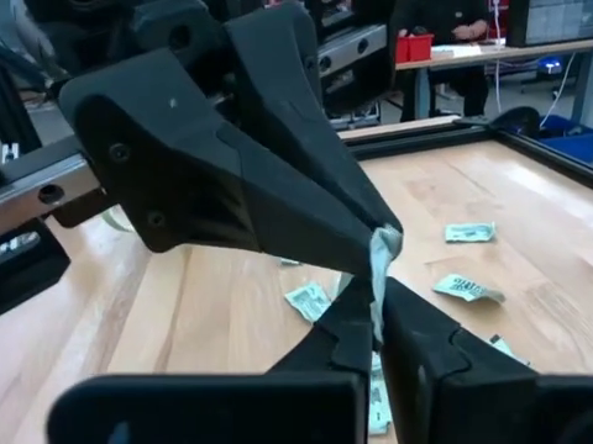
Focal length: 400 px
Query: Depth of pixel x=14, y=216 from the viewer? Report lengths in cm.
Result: 11.4 centimeters.
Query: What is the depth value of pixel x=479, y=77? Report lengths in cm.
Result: 250.4 centimeters.
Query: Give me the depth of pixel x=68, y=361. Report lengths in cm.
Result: 33.5 centimeters.
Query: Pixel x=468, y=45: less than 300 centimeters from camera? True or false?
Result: True.
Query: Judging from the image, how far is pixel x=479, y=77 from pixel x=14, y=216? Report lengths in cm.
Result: 286.7 centimeters.
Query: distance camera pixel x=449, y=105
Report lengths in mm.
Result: 2925 millimeters.
